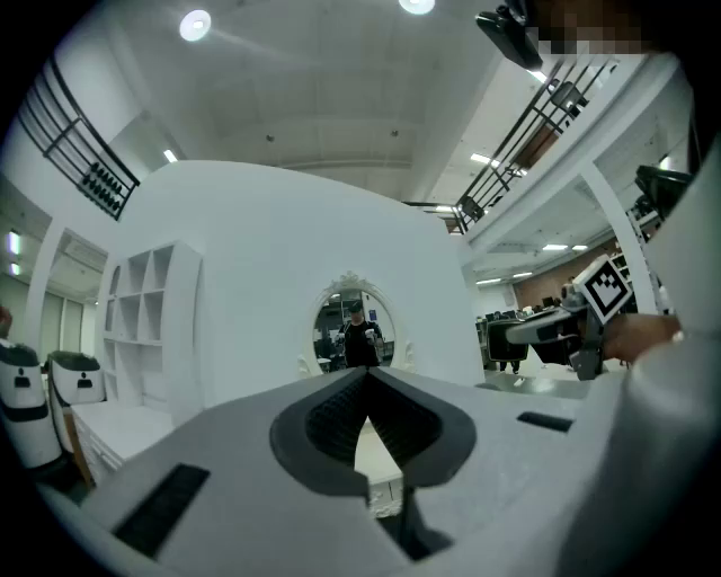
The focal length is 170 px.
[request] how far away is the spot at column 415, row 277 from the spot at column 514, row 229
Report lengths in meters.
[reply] 3.144 m
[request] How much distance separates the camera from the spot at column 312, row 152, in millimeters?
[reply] 3675 mm
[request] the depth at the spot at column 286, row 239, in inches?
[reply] 42.4 in
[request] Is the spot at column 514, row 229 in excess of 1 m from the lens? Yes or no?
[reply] yes
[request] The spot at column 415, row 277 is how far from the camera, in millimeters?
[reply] 1084 mm
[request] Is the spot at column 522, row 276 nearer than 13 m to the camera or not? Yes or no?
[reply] yes
